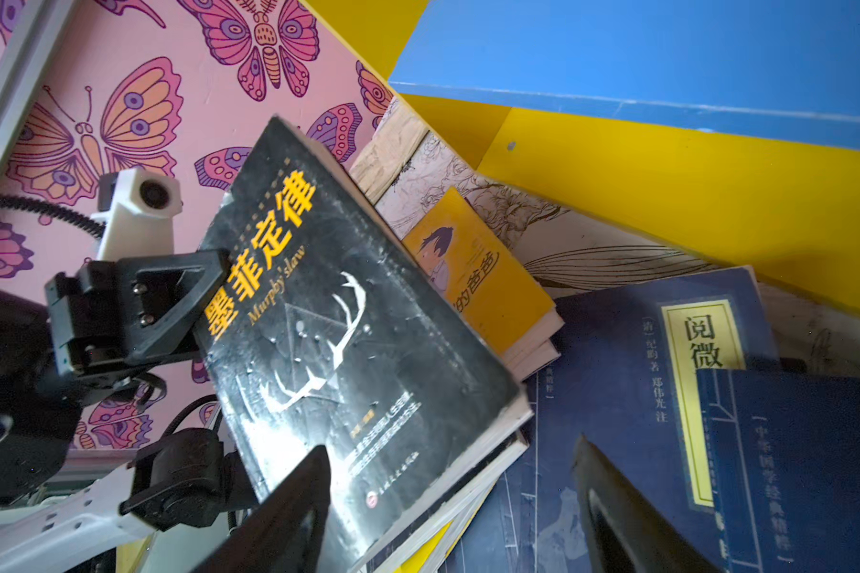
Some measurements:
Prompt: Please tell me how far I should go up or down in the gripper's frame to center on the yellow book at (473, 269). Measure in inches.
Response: down 0.8 inches

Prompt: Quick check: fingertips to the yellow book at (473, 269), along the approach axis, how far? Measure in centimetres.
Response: 17.0 centimetres

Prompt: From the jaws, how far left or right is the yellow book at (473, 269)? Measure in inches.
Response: right 0.8 inches

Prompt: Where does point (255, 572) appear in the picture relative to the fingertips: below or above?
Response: below

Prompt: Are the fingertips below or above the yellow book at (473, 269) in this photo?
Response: below

